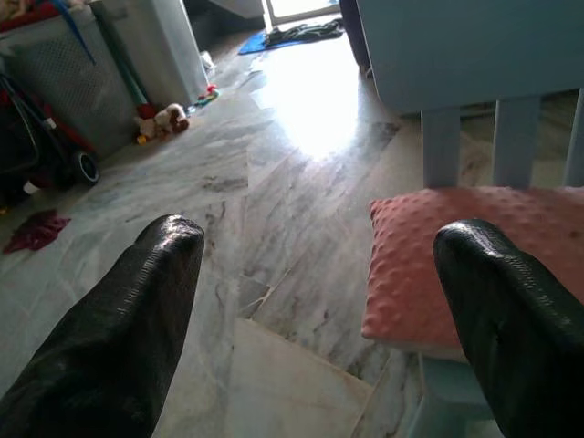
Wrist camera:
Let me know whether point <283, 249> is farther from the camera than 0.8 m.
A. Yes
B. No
A
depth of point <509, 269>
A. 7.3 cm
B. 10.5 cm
A
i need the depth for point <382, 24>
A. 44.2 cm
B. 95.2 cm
A
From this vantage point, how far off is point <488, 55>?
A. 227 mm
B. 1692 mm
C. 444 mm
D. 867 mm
C
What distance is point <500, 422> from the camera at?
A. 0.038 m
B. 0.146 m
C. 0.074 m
C
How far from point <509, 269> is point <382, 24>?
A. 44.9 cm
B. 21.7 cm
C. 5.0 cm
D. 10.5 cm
A
